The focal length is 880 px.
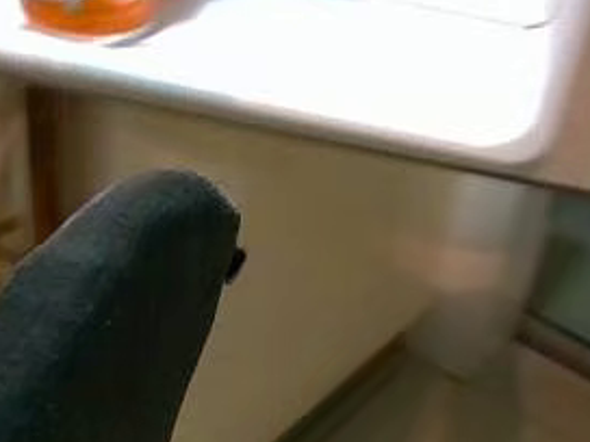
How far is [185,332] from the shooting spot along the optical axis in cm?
9.6

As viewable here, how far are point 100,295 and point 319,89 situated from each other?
0.962 ft

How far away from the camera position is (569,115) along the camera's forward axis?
1.103 feet

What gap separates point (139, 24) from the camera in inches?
14.73

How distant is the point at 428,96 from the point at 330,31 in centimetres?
5.6

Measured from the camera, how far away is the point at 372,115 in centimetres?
34.8

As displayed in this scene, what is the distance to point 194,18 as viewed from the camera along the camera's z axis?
38.6cm

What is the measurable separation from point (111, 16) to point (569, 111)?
18.9 centimetres

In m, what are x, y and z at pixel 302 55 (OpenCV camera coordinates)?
(0.003, -0.071, 0.372)

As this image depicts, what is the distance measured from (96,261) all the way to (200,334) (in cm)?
2.7

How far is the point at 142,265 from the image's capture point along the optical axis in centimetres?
8.1

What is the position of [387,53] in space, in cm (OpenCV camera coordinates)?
(3.9, -7.1, 36.4)

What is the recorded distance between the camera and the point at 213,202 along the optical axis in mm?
100

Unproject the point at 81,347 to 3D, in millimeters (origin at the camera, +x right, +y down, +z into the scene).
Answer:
(-16, 9, 70)

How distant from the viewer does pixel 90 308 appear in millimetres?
72

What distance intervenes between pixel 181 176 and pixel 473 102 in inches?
10.27

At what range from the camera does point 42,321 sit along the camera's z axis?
70 millimetres

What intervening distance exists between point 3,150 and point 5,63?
0.821 ft
